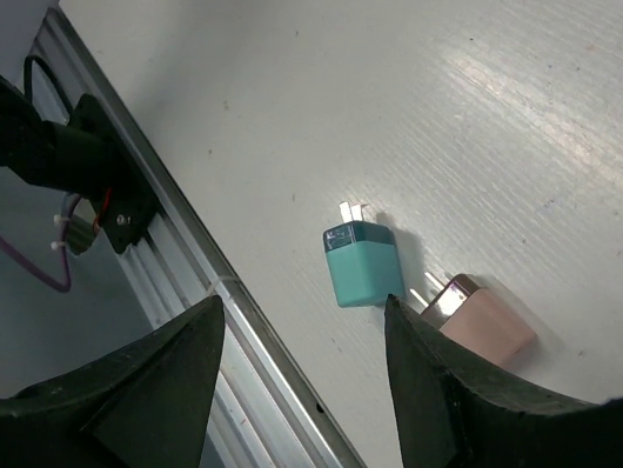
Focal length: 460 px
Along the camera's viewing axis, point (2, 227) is 64.0 cm out.
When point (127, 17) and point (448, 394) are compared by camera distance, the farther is point (127, 17).
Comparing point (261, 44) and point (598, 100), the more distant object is point (261, 44).
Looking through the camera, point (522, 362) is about 22.6 cm away.
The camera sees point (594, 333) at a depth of 21.0 cm.
